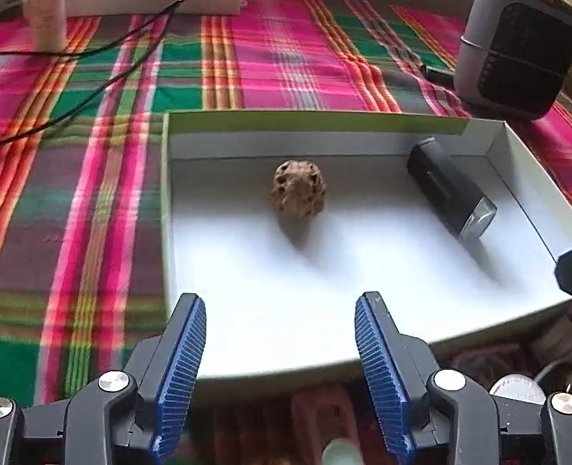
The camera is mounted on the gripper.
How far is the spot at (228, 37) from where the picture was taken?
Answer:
About 348mm.
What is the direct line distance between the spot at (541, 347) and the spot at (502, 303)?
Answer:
About 37mm.
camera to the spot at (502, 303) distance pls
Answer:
About 201mm.
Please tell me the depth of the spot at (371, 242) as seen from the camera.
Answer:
About 215mm.
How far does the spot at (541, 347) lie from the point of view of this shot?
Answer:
About 171mm.
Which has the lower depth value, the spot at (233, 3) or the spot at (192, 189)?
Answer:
The spot at (192, 189).
